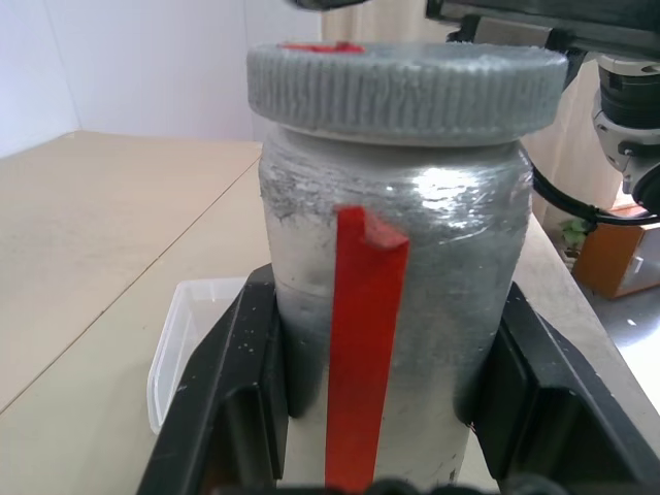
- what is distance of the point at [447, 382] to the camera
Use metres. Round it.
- around 0.07 m
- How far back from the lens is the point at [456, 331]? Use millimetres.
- around 62 mm
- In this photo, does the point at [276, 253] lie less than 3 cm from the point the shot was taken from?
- no
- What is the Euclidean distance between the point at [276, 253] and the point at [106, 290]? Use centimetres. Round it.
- around 35 cm
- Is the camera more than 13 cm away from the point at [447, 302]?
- no
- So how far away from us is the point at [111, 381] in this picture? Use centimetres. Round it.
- around 26 cm
